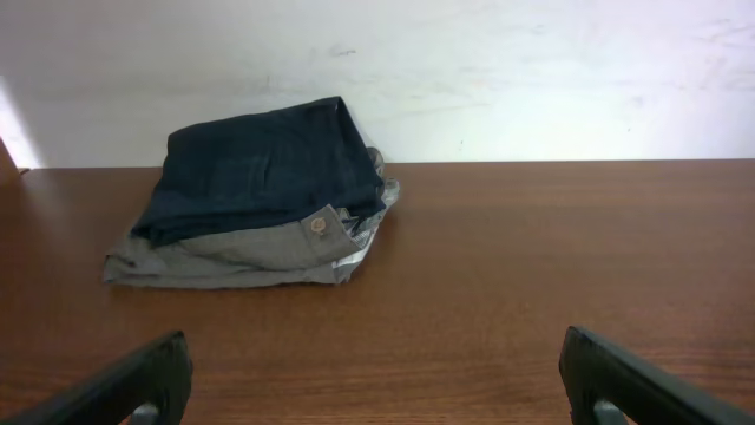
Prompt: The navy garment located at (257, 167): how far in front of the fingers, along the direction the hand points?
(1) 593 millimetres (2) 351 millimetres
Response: (2)

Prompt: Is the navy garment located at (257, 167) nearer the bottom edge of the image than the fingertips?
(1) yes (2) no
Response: (2)

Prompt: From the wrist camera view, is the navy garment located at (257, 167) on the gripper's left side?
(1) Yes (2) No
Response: (1)

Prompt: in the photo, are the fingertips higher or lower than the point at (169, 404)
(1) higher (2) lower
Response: (1)

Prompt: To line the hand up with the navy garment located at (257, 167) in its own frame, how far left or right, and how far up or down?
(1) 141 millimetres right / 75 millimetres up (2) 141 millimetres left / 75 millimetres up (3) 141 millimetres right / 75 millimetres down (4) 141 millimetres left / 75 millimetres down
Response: (4)

